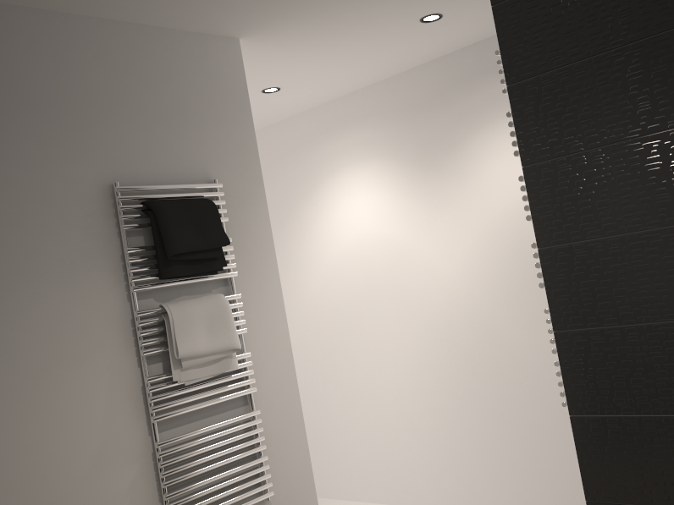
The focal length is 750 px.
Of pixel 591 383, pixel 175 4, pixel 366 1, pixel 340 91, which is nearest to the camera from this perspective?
pixel 591 383

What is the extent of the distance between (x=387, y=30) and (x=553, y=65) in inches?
49.8

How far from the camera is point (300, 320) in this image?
5.07 meters

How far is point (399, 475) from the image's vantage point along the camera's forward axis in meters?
4.59

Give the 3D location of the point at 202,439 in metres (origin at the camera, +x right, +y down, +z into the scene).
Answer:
(-0.49, 0.68, 2.78)

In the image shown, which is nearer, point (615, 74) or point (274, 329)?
point (615, 74)

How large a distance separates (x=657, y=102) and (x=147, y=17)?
1853 mm

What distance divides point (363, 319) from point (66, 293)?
2.40 meters

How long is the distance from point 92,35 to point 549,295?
187cm

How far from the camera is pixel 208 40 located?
3.13m

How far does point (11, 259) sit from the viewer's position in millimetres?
2423

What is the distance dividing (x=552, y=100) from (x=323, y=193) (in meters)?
2.53

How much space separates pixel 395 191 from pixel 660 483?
2.45m

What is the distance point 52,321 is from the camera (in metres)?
2.49

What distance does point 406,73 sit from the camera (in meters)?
4.27

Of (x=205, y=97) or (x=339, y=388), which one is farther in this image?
(x=339, y=388)

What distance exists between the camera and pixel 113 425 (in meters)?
2.59

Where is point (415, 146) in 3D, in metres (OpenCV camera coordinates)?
(0.45, -0.61, 4.27)

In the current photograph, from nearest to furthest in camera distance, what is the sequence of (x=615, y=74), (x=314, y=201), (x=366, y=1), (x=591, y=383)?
(x=615, y=74)
(x=591, y=383)
(x=366, y=1)
(x=314, y=201)

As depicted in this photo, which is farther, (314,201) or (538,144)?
(314,201)

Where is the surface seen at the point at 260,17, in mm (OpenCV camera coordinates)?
(-313, -962, 3047)

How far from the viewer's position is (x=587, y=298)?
7.84 ft

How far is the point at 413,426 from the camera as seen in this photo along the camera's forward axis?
4.48 metres
